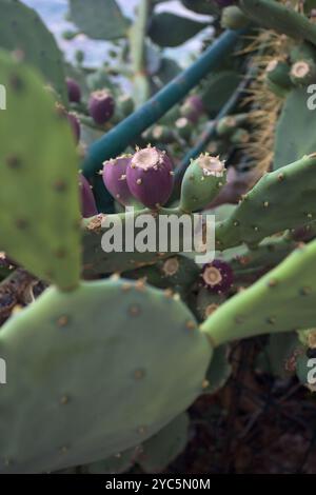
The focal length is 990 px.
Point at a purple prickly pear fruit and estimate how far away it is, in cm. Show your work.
Pixel: (151, 177)
Endpoints: (147, 146), (154, 208)
Size in the image = sqrt((154 - 147)**2 + (208 - 146)**2) = 62 px
True size ~ 6.1 cm
Depth = focal length * true size / size in the image = 990 * 6.1 / 62 = 97.4 cm
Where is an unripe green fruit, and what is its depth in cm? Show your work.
Pixel: (202, 182)
Endpoints: (185, 211), (217, 157)
Size in the image = sqrt((217 - 185)**2 + (211 - 157)**2) = 63 px
True size ~ 6.3 cm
Depth = focal length * true size / size in the image = 990 * 6.3 / 63 = 99.0 cm
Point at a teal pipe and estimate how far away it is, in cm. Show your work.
Pixel: (154, 112)
Endpoints: (86, 175), (244, 30)
Size in the image = sqrt((244 - 86)**2 + (175 - 30)**2) = 214 px
True size ~ 28.0 cm
Depth = focal length * true size / size in the image = 990 * 28.0 / 214 = 129.5 cm
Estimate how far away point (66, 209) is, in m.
0.723
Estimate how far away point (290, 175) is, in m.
1.014
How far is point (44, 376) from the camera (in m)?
0.796
